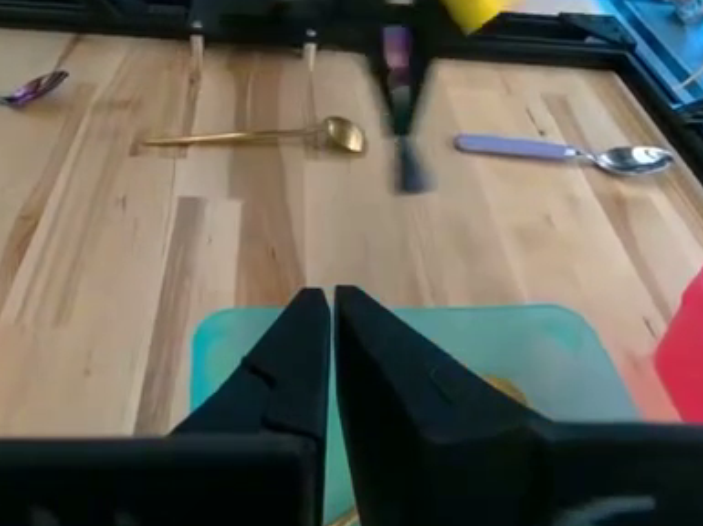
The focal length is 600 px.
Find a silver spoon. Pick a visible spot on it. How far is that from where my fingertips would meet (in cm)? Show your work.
Where the fingertips would meet: pixel (331, 313), depth ≈ 10.9 cm
Silver spoon: pixel (625, 161), depth ≈ 47.6 cm
Forward = object depth − fingertip depth = 47.6 − 10.9 = 36.7 cm
Right of the fingertips ≈ 27.3 cm
Down from the fingertips ≈ -5.9 cm
Straight-line distance = √(forward² + right² + down²) = √(36.7² + 27.3² + (-5.9)²) = 46.1 cm
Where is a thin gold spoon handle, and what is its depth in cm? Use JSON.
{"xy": [229, 137], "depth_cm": 47.0}
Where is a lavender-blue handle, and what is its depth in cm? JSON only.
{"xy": [495, 145], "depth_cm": 48.3}
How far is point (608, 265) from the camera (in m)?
0.400
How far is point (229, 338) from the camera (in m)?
0.272
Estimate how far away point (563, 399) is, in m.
0.287
